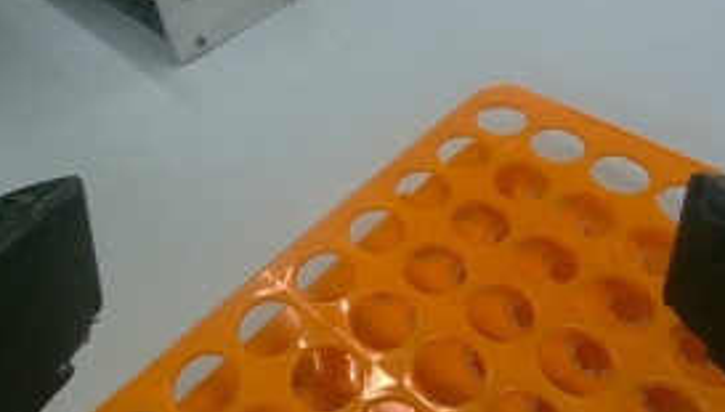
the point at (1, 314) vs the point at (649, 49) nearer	The point at (1, 314)
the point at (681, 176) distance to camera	7.3 inches
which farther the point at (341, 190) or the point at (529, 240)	The point at (341, 190)
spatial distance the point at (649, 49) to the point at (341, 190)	7.3 inches
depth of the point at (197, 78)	12.6 inches
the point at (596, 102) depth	11.2 inches
